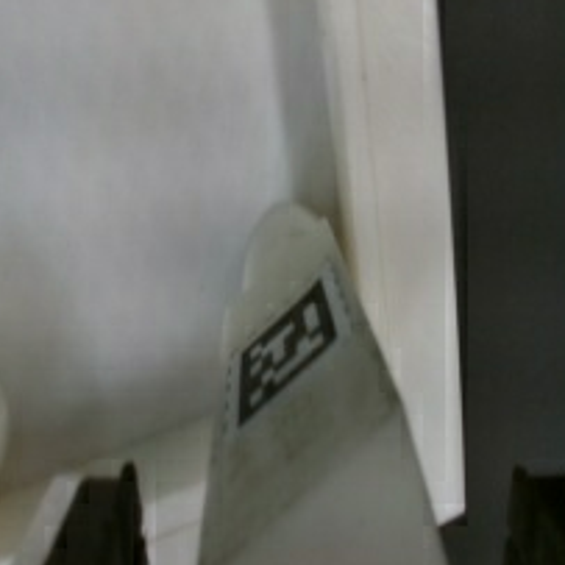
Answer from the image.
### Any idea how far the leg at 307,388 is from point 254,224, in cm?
7.7 cm

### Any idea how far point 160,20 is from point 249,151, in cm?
3.5 cm

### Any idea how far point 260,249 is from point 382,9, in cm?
5.3 cm

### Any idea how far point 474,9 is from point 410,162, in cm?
4.8 cm

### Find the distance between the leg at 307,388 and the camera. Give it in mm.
75 mm

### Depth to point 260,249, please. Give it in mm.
136 mm

